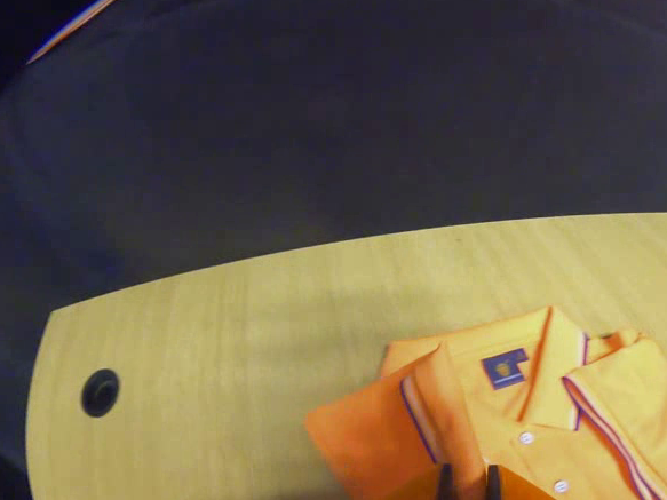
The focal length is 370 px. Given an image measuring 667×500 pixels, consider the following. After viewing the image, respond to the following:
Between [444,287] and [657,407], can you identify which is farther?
[444,287]

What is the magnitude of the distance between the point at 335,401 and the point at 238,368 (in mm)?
96

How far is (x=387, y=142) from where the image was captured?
33.3 centimetres

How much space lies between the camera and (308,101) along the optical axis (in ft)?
0.98

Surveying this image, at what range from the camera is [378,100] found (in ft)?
0.99

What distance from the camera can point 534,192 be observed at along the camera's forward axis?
38.1 centimetres

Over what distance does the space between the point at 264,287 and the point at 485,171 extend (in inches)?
10.49

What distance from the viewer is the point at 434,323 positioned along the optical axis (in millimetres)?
304

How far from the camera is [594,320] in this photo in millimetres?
271

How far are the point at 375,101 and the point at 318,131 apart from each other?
0.187 feet

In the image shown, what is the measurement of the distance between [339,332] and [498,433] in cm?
16.4

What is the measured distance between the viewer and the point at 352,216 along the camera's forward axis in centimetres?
39.6

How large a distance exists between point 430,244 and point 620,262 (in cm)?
23.2

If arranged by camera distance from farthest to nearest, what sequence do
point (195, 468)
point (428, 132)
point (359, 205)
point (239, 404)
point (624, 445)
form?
1. point (359, 205)
2. point (428, 132)
3. point (239, 404)
4. point (195, 468)
5. point (624, 445)

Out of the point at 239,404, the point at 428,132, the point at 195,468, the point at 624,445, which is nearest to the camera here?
the point at 624,445

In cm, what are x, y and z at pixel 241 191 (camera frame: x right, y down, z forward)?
(-9.5, -6.7, 35.9)

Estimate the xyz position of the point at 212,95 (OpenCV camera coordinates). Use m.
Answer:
(-0.119, -0.153, 0.283)

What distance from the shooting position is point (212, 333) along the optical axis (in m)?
0.34

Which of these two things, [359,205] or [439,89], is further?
[359,205]

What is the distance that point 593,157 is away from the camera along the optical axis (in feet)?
1.10

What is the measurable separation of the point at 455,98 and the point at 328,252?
0.728ft

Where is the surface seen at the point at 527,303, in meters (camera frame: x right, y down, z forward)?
(0.182, 0.055, 0.305)
